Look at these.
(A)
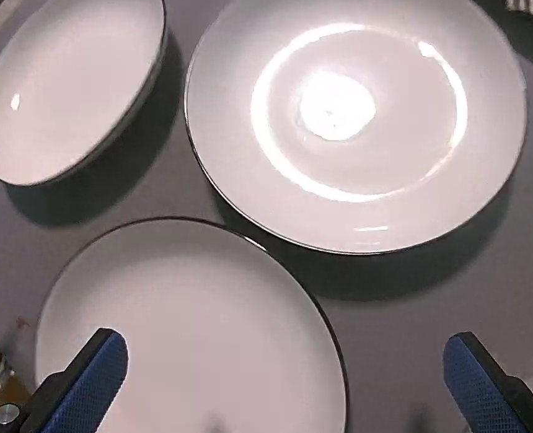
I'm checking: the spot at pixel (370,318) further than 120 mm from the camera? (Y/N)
Y

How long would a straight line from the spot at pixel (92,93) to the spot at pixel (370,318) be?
227 mm

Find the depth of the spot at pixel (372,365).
172 mm

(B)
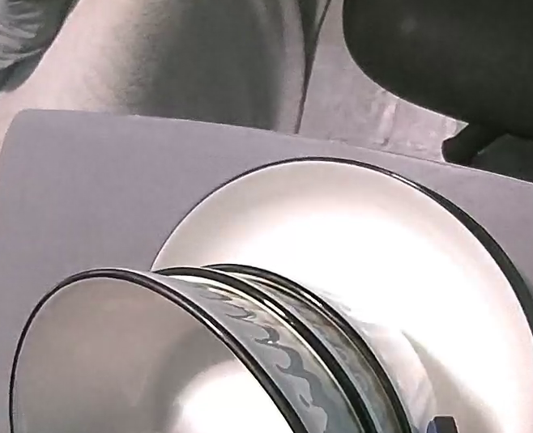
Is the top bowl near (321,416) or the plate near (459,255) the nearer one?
the top bowl

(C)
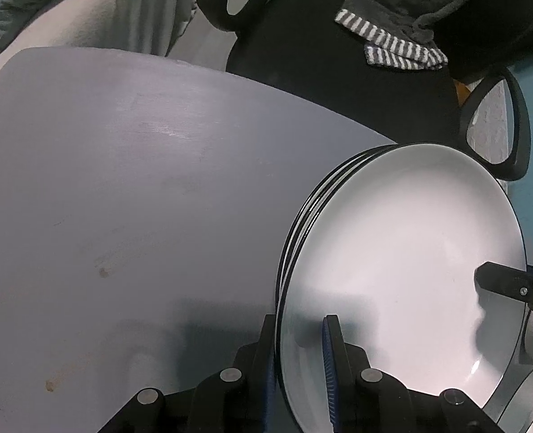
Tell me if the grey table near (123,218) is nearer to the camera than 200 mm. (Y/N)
Y

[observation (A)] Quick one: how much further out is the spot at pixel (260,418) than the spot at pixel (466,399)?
85 mm

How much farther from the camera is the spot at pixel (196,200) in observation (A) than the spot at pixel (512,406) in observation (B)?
84 mm

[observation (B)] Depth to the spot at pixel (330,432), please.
81 mm

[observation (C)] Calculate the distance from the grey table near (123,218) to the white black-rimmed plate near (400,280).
158 mm

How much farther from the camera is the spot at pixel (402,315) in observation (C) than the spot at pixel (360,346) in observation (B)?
20 mm

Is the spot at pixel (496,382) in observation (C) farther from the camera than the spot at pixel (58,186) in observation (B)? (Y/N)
N

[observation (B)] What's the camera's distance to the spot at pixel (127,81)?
757 mm

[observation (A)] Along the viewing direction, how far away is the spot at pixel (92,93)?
237 mm

